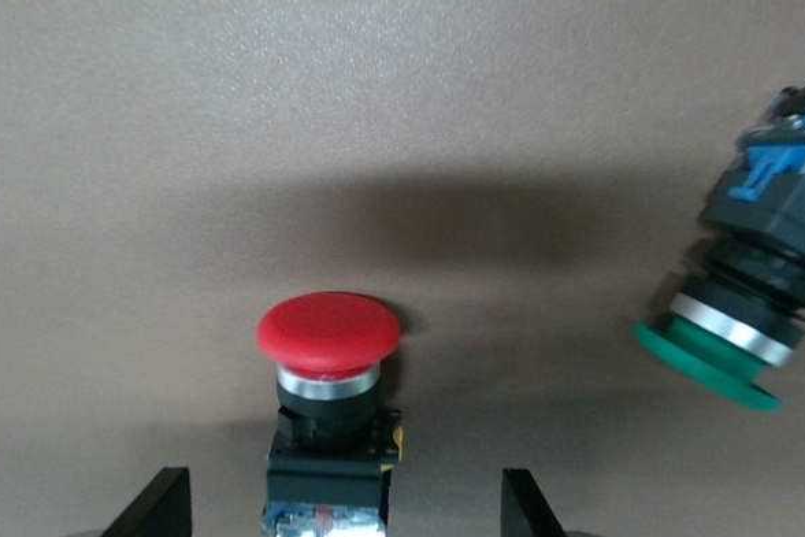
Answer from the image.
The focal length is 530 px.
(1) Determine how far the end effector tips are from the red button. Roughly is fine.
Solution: It's 6 cm.
